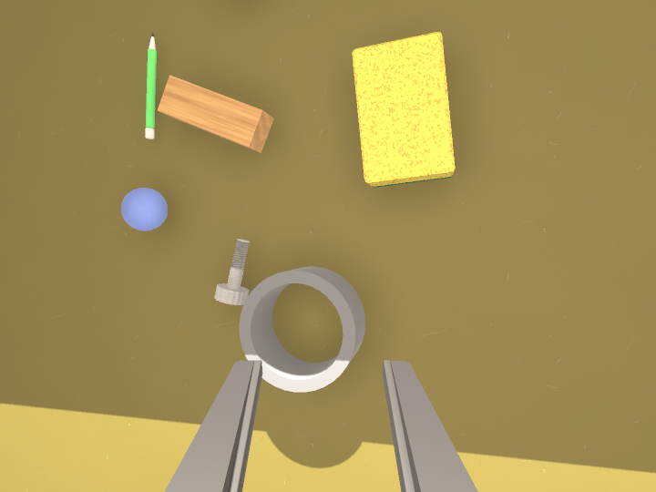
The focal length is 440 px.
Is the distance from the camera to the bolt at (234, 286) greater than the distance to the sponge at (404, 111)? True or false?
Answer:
true
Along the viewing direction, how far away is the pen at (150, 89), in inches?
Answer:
16.3in
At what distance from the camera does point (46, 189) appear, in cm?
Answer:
45.6cm
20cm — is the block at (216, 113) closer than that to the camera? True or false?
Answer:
false
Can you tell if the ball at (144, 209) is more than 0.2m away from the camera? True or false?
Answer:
true
